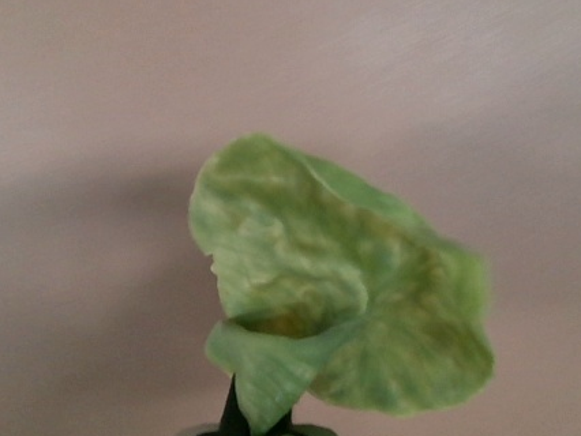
the leaf grasp width: 8 cm
camera depth of the leaf: 15 cm
